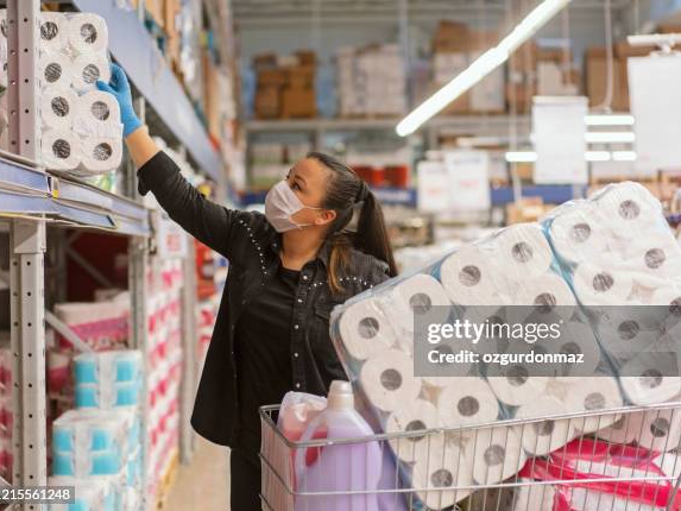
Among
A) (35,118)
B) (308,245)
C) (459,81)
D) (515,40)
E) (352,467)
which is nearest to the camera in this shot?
(352,467)

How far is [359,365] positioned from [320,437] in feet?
0.53

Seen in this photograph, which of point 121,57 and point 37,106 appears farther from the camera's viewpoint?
point 121,57

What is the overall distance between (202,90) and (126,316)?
3833mm

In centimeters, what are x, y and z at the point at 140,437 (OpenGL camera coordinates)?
(-89, -81, -404)

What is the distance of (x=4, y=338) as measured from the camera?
3.61 m

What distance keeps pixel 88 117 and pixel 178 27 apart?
2.99 meters

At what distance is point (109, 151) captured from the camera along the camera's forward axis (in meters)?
2.55

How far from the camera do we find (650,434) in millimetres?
1833

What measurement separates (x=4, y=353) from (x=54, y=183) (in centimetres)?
102

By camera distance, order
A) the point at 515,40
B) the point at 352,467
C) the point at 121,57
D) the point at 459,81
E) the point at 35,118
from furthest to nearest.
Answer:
1. the point at 459,81
2. the point at 515,40
3. the point at 121,57
4. the point at 35,118
5. the point at 352,467

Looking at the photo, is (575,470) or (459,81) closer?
(575,470)

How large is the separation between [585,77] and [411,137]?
3.23m

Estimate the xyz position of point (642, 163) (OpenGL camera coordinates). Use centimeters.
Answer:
(150, 46, -450)

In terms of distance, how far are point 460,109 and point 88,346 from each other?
12494 mm

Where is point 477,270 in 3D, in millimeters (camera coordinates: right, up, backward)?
(272, -30, -1803)

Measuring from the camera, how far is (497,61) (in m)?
6.12

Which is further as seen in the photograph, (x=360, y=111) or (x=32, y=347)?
(x=360, y=111)

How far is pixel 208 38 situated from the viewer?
784 cm

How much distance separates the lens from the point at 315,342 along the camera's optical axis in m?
2.70

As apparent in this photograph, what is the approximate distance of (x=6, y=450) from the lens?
3062mm

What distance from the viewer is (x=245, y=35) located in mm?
17031

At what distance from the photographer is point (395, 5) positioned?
16.6 metres
